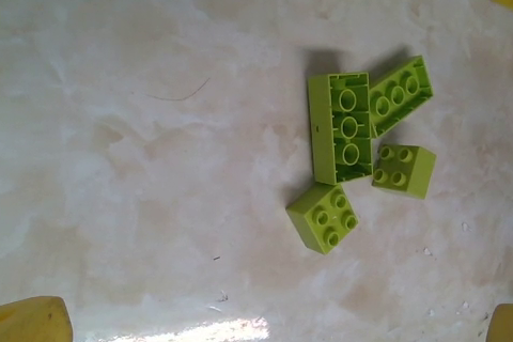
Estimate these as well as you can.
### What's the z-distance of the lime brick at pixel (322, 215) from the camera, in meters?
0.247 m from the camera.

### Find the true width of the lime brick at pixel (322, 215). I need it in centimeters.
I'd say 3.6 cm.

